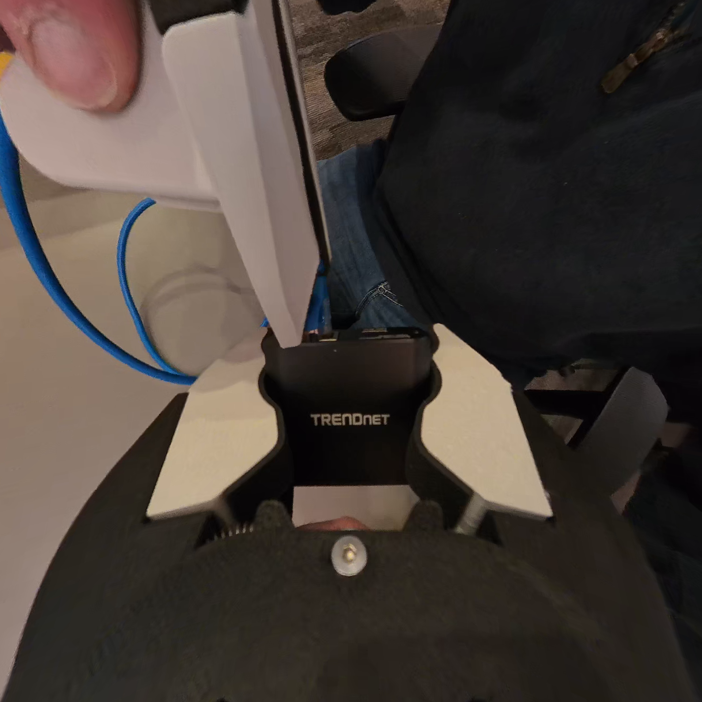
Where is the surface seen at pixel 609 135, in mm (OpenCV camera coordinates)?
(162, -135, 185)

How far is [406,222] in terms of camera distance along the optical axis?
0.33 m

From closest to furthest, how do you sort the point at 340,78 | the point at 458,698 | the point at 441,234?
the point at 458,698 → the point at 441,234 → the point at 340,78

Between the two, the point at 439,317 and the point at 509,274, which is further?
the point at 439,317

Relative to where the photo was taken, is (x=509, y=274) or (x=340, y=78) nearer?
(x=509, y=274)

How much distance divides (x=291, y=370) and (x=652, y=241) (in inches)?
9.57

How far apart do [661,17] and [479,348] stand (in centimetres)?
28.5

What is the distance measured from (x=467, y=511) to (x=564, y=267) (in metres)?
0.24

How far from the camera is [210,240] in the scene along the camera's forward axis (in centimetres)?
31.4

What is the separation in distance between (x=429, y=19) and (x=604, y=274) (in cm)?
205.0

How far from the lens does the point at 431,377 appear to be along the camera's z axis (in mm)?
97

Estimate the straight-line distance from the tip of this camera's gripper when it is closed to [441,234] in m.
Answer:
0.21

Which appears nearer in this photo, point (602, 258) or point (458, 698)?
point (458, 698)

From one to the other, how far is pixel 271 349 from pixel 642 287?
251 millimetres

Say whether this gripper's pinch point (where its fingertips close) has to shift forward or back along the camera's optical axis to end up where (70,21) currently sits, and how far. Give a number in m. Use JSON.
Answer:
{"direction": "back", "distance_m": 0.095}

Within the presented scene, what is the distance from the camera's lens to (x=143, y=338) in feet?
0.90

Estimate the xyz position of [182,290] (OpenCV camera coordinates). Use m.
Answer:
(-0.171, -0.061, 0.298)

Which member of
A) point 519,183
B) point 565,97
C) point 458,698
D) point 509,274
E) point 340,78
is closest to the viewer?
point 458,698

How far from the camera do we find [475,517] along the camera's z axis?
0.06 meters

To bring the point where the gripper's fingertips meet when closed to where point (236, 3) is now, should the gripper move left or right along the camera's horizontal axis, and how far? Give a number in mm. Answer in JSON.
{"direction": "left", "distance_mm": 17}

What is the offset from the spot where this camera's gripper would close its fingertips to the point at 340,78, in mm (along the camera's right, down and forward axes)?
(-11, -295, 187)

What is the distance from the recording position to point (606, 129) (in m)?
0.18

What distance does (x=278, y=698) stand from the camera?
0.119ft

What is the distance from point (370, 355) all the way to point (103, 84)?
0.08 m

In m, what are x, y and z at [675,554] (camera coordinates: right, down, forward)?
(0.192, 0.120, 0.174)

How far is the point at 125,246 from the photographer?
0.890 ft

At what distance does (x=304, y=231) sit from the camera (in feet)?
0.22
